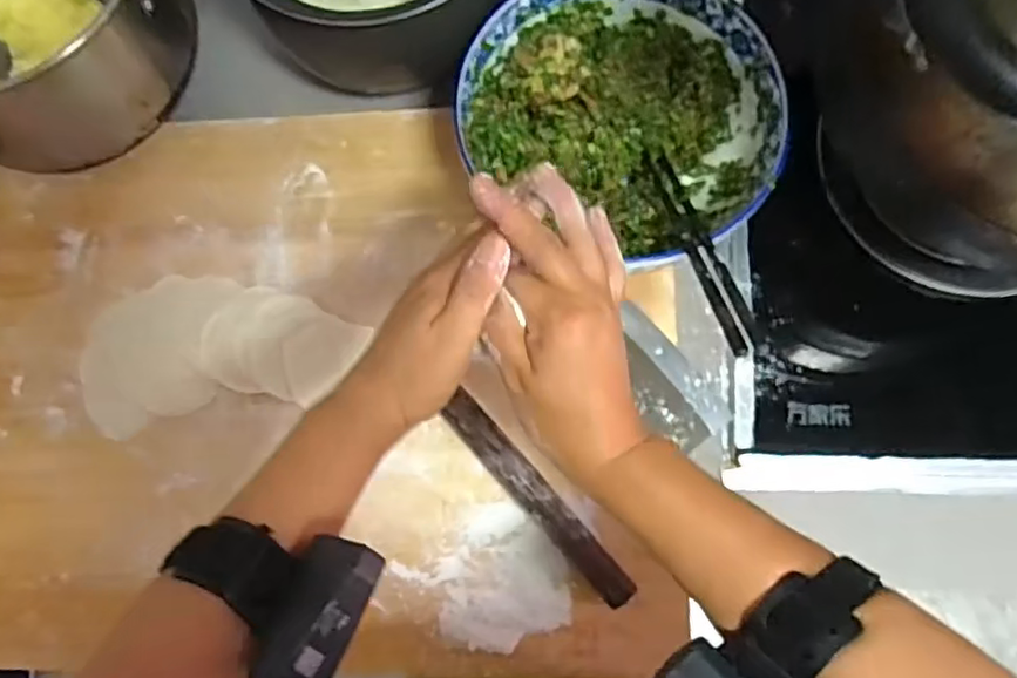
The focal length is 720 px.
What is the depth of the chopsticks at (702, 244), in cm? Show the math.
Opposite edges: (648, 150), (752, 354)
Real size: about 15.3 cm
Apparent size = sqrt((752 - 648)^2 + (354 - 150)^2) = 229 px
Distance from the camera = focal length * real size / apparent size = 720 * 15.3 / 229 = 48.1 cm
